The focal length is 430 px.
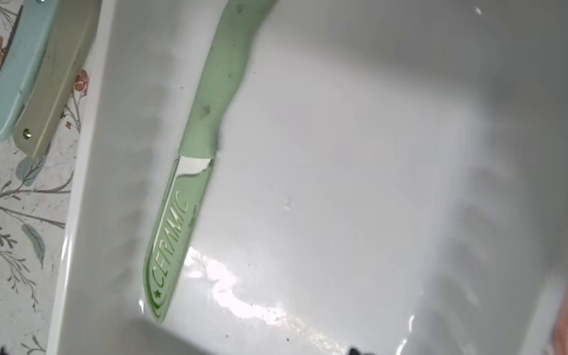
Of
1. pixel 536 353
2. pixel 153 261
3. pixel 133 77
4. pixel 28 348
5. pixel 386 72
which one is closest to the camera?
pixel 536 353

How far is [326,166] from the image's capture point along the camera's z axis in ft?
0.70

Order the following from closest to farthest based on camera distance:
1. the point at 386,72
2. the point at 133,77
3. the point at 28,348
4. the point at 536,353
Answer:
1. the point at 536,353
2. the point at 133,77
3. the point at 386,72
4. the point at 28,348

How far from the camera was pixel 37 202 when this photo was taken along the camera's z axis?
0.765ft

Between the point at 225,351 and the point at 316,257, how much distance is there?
68mm

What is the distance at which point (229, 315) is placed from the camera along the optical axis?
9.10 inches

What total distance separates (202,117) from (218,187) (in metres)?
0.04

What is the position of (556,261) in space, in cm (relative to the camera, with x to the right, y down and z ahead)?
(7.6, 2.2, 15.0)

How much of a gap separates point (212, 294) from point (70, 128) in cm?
11.5

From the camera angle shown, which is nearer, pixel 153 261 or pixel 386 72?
pixel 386 72

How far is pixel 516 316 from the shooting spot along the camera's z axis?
15.9 centimetres

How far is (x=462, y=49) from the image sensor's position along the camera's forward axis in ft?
0.66

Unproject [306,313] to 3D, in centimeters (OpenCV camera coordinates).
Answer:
(0.8, 6.1, 22.7)

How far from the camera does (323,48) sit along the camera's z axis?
0.669 ft

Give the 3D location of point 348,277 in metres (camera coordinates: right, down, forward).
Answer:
(0.028, 0.043, 0.222)

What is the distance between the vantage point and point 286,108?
0.21 meters

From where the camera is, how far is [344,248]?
0.721 ft

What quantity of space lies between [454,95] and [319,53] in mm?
59

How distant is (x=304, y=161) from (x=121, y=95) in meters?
0.09

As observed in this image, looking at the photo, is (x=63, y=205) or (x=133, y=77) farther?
(x=63, y=205)

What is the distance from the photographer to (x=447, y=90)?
0.20 m

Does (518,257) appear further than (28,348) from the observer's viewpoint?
No

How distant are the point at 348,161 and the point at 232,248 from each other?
0.229ft
